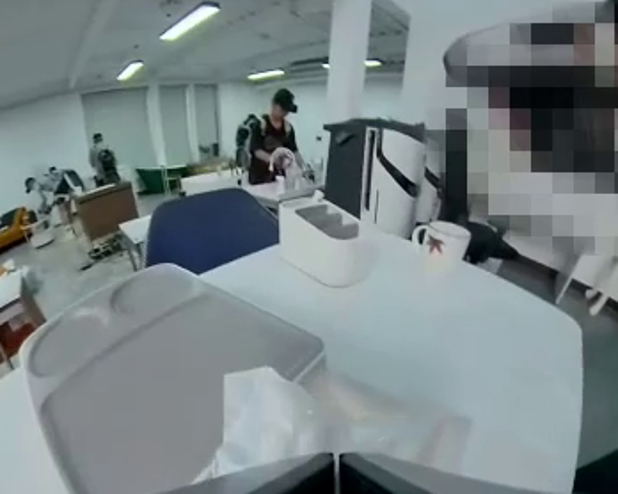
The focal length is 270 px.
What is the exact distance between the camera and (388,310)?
0.38 meters

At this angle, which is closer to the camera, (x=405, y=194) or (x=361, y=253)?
(x=361, y=253)

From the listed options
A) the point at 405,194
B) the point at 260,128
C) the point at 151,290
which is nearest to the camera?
the point at 151,290

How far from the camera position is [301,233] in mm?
456

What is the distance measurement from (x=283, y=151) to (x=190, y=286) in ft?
7.26

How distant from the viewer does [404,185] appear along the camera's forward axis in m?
1.84

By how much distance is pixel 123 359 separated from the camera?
18.9 centimetres

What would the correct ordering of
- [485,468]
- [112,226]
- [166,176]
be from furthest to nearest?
[166,176] → [112,226] → [485,468]

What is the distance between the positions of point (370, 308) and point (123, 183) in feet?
13.59

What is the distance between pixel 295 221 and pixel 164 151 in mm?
6546

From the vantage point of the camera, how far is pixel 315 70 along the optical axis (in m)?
5.19

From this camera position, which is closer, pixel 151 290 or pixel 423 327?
pixel 151 290

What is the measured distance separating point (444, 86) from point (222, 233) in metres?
2.77

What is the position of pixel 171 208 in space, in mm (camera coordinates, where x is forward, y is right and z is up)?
(666, -349, 108)

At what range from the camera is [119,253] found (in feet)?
9.83

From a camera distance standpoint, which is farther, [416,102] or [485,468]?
[416,102]

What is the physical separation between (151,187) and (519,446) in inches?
261.83

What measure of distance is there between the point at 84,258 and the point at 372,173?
11.230 feet

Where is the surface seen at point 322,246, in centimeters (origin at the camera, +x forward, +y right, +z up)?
(42.1, 2.1, 0.2)

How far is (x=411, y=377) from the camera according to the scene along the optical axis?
0.26 m

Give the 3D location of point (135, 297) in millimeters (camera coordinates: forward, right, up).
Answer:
(257, -185, -46)

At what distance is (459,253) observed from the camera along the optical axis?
446mm

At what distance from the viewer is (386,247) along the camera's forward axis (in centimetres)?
58.3
